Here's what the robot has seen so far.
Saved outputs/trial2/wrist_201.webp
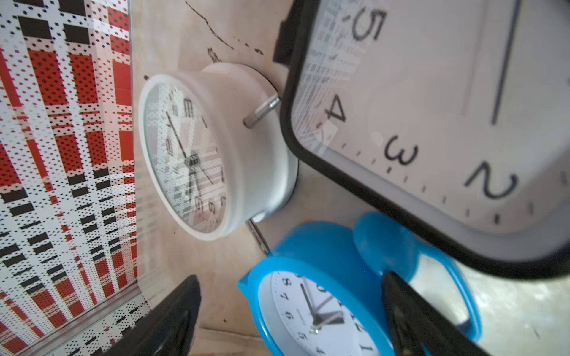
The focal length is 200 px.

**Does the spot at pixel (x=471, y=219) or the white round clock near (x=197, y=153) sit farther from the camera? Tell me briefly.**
Probably the white round clock near (x=197, y=153).

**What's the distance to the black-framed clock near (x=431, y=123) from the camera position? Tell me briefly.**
Close to 6.5 cm.

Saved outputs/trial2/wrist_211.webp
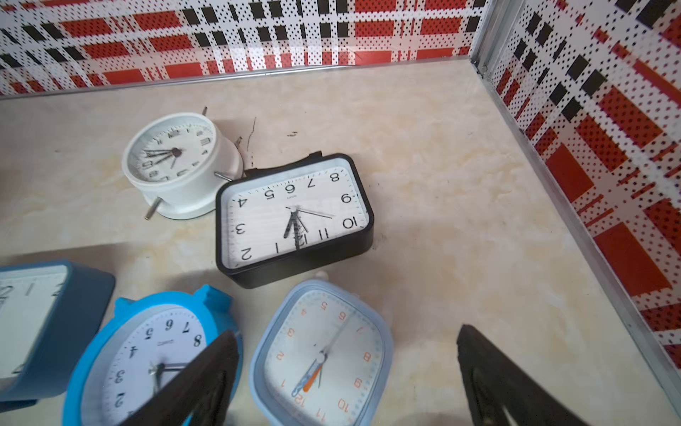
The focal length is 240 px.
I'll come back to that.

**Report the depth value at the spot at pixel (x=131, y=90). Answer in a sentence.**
The depth is 41.1 cm.

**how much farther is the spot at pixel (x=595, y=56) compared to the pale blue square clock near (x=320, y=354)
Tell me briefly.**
10.3 cm more distance.

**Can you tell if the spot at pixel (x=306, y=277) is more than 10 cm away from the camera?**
yes

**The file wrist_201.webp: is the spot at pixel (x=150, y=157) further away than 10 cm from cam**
yes

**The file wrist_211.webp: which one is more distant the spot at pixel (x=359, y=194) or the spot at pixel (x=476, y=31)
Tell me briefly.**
Farther: the spot at pixel (x=476, y=31)

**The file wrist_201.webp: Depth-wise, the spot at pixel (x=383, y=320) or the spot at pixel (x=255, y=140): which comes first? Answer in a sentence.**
The spot at pixel (x=383, y=320) is closer to the camera.

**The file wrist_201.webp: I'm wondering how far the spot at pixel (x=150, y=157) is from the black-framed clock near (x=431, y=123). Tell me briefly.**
approx 17.8 cm

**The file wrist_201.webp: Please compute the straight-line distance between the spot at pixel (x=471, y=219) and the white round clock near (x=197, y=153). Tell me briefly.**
Best guess: 14.0 cm.

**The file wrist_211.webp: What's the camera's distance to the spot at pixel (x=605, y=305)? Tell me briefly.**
Roughly 21.2 cm.

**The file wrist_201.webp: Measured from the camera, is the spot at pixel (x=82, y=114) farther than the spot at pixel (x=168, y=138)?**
yes

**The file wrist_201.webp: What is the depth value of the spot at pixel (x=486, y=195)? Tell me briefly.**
About 6.1 cm.

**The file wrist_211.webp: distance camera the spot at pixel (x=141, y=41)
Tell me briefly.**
41.8 cm or so.

